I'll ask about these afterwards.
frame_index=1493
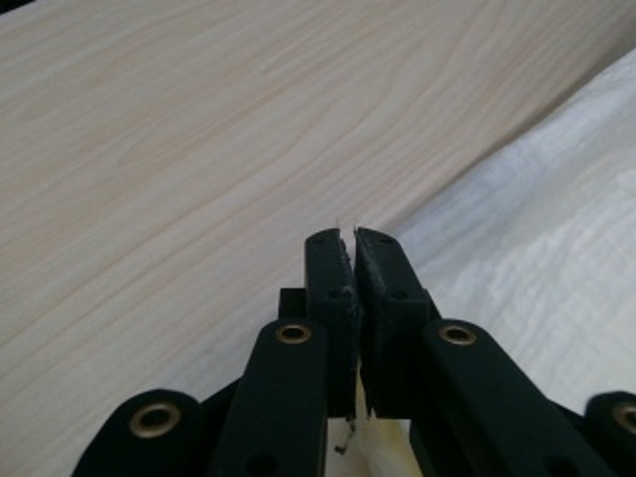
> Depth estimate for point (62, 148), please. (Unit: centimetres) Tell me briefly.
The camera sees point (62, 148) at a depth of 22.6 cm.
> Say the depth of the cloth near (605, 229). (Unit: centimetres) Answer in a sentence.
The camera sees the cloth near (605, 229) at a depth of 19.6 cm.
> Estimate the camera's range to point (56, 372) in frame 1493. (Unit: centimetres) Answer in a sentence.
In camera coordinates, point (56, 372) in frame 1493 has a depth of 16.4 cm.
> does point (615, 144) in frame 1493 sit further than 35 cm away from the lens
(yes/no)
no
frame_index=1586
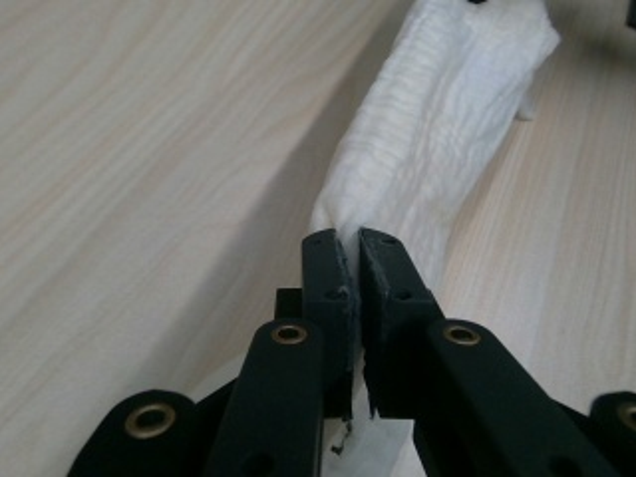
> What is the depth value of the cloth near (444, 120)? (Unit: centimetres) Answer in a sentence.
Relative to the camera, the cloth near (444, 120) sits at a depth of 18.3 cm.
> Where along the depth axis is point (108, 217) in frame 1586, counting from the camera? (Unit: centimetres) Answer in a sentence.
The distance from the camera to point (108, 217) in frame 1586 comes out to 17.9 cm.
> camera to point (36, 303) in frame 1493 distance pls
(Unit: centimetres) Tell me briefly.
Point (36, 303) in frame 1493 sits 17.9 cm from the camera.
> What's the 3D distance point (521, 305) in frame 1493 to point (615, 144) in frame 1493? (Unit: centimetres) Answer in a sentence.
Point (521, 305) in frame 1493 and point (615, 144) in frame 1493 sit about 11.2 cm from each other.
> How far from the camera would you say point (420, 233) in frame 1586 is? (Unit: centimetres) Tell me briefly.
The depth at point (420, 233) in frame 1586 is 17.0 cm.
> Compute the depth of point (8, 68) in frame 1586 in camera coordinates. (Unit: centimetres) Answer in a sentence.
In camera coordinates, point (8, 68) in frame 1586 has a depth of 20.6 cm.
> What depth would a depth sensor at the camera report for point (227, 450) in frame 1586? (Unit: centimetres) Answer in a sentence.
Relative to the camera, point (227, 450) in frame 1586 sits at a depth of 5.0 cm.
